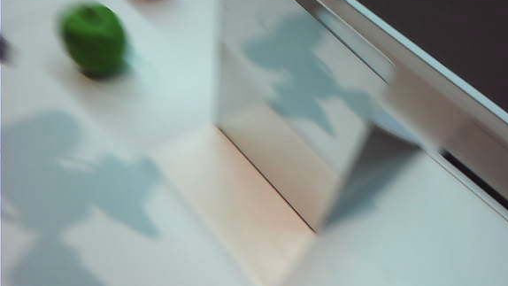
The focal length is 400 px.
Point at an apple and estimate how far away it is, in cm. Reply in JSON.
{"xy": [94, 39], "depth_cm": 48.6}
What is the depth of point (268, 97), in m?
0.413
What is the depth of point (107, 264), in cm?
41.9
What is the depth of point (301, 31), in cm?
33.2
